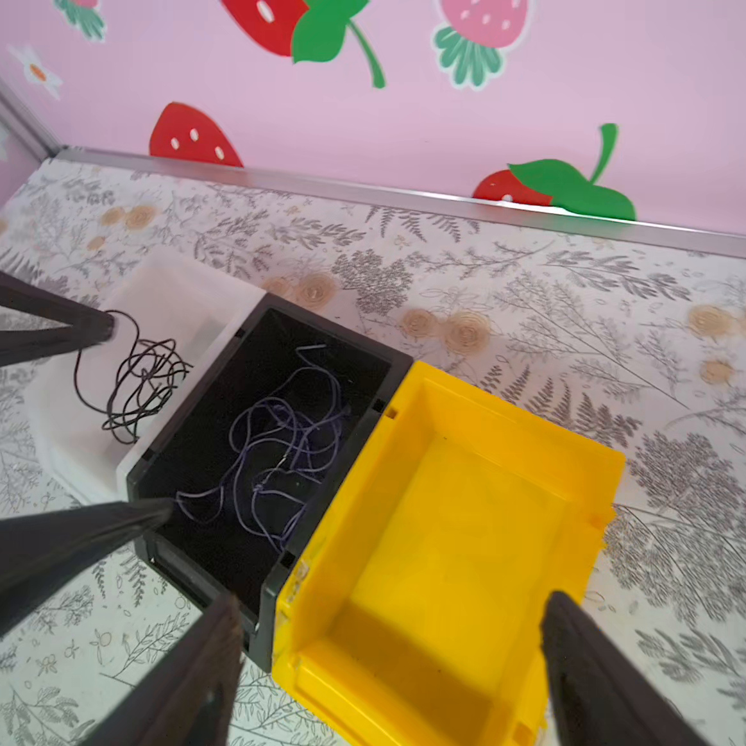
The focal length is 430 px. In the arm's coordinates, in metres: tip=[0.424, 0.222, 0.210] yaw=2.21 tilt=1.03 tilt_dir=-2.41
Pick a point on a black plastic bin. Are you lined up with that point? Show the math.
Black plastic bin: at (247, 559)
Going straight down, the gripper lands at: (445, 649)
Offset right in the picture ≈ -0.135 m
Offset up in the picture ≈ 0.050 m
Picture right, in the arm's axes = (cos(yaw), sin(yaw)) = (cos(2.21), sin(2.21)) = (-0.597, 0.803)
Picture up, in the arm's axes = (-sin(yaw), cos(yaw)) = (-0.803, -0.597)
Move = offset right × picture right + offset up × picture up = -0.135 × (-0.597, 0.803) + 0.050 × (-0.803, -0.597) = (0.040, -0.138) m
Goal = tip + move = (0.424, 0.222) + (0.040, -0.138) = (0.464, 0.084) m
Length of the move = √(0.040² + (-0.138)²) = 0.144 m
Lined up (within 0.02 m)? 0.144 ≥ 0.02, so no
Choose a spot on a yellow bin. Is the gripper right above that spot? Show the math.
Yellow bin: at (465, 519)
Going straight down, the gripper lands at: (445, 649)
Offset right in the picture ≈ 0.017 m
Offset up in the picture ≈ 0.068 m
Picture right, in the arm's axes = (cos(yaw), sin(yaw)) = (cos(2.21), sin(2.21)) = (-0.597, 0.803)
Picture up, in the arm's axes = (-sin(yaw), cos(yaw)) = (-0.803, -0.597)
Move = offset right × picture right + offset up × picture up = 0.017 × (-0.597, 0.803) + 0.068 × (-0.803, -0.597) = (-0.065, -0.027) m
Goal = tip + move = (0.424, 0.222) + (-0.065, -0.027) = (0.359, 0.195) m
Length of the move = √((-0.065)² + (-0.027)²) = 0.070 m
Lined up (within 0.02 m)? 0.070 ≥ 0.02, so no
